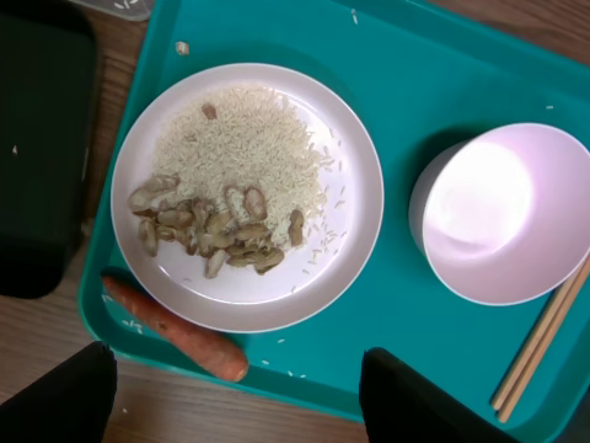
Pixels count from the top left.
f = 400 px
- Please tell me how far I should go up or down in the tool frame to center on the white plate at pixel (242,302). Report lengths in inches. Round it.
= down 5
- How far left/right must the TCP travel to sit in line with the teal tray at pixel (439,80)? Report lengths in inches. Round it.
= right 6
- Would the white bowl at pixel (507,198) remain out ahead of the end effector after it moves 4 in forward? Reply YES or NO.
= YES
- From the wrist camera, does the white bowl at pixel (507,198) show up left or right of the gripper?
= right
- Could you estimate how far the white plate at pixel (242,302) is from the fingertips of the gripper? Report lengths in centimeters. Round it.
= 21
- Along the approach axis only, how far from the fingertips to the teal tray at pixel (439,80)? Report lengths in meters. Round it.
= 0.23
